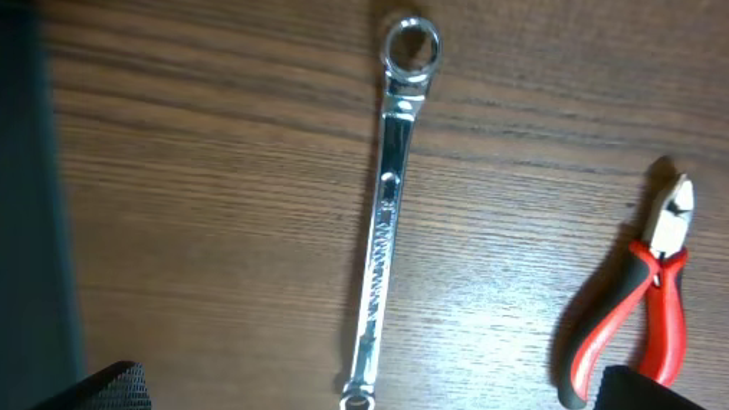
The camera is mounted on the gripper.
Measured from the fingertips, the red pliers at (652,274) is 139 millimeters away.
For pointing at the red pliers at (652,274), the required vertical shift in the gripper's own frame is down.
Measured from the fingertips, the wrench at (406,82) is 98 millimeters away.
